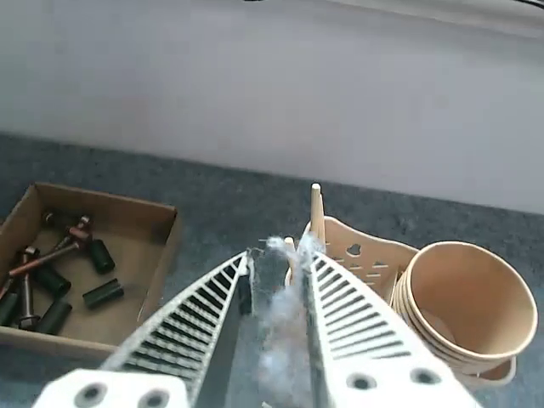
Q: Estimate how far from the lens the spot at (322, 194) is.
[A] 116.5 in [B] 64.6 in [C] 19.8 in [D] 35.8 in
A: [C]
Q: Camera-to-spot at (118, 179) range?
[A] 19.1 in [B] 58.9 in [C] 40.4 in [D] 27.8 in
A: [A]
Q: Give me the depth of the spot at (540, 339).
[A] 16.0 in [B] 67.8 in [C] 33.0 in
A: [A]
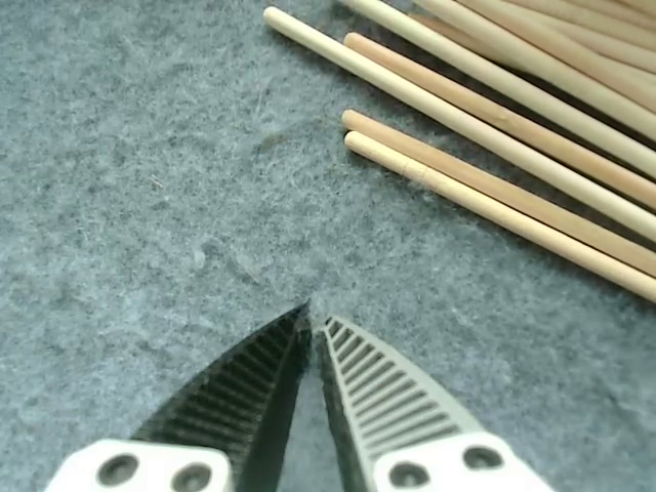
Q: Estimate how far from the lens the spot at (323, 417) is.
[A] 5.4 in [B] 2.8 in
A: [A]
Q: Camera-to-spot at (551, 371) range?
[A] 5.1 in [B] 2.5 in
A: [A]
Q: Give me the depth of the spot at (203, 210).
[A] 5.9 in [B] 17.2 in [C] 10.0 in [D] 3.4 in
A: [A]
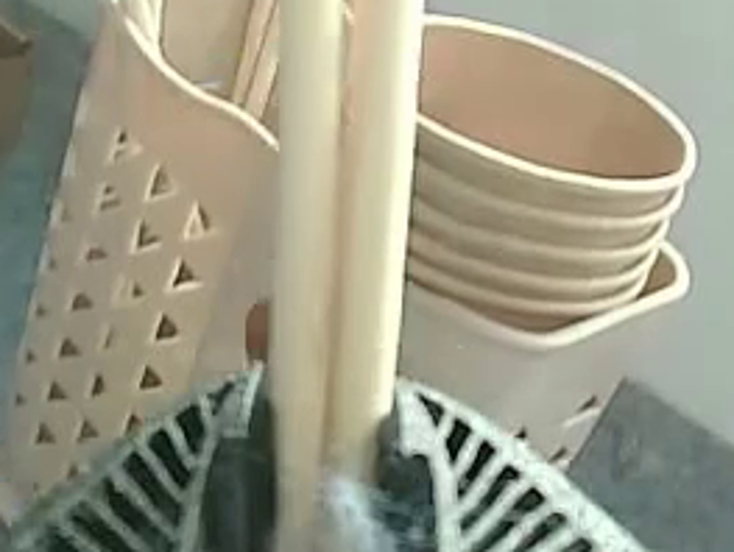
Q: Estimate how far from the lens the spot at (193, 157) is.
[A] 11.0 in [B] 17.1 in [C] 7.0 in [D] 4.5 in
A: [A]
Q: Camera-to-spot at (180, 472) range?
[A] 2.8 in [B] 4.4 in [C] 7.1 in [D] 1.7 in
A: [B]
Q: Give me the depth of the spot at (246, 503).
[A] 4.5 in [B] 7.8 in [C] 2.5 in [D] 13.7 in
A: [A]
